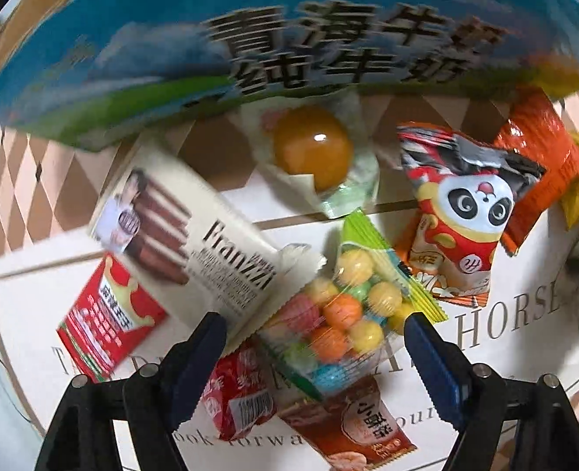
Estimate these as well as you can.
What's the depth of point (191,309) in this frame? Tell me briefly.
140 millimeters, roughly.
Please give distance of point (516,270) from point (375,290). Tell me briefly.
Roughly 112 millimeters.
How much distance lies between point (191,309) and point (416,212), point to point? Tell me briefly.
Straight line: 136 millimeters.
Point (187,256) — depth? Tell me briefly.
138 millimeters.
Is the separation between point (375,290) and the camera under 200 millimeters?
yes
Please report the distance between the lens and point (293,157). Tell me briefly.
The camera is 122 millimeters from point (293,157).
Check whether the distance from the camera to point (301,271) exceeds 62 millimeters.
yes
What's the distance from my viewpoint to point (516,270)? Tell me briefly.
Maybe 132 millimeters.
